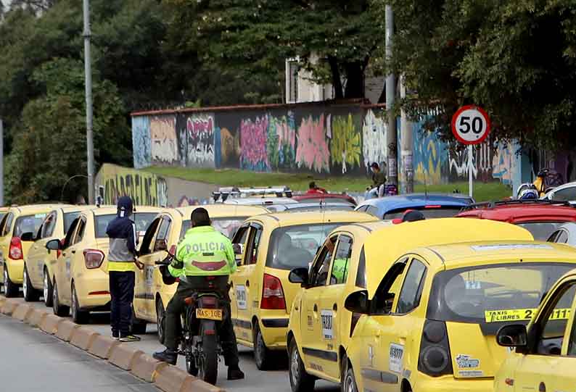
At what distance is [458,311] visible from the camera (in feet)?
36.0

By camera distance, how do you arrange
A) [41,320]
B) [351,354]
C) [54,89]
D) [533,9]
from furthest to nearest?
[54,89]
[533,9]
[41,320]
[351,354]

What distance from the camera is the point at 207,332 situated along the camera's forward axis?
1592 cm

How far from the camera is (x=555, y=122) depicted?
35738 millimetres

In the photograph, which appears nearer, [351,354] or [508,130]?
[351,354]

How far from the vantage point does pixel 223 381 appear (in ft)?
55.1

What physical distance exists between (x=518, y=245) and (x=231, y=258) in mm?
5124

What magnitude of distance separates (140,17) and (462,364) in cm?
6608

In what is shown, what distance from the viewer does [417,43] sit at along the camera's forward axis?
38089 mm

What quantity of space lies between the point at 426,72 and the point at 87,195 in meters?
25.9

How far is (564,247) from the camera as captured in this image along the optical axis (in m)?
11.6

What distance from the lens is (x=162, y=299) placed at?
66.9 feet

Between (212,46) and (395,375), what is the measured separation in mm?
46585

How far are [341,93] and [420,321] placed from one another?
48.9 m

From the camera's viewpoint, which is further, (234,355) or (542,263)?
(234,355)

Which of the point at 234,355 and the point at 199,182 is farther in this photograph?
the point at 199,182

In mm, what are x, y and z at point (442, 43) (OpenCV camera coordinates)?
(3248, -3198, 36541)

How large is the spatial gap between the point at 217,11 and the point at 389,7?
60.6ft

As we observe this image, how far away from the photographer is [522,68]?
34.5 meters

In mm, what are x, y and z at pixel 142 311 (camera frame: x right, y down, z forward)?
(-1828, 1459, 21672)

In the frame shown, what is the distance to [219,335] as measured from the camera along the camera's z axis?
16.3 metres

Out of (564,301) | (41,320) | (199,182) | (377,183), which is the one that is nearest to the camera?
(564,301)

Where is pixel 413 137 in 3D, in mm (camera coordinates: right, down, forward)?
(3462, -1617, 47851)
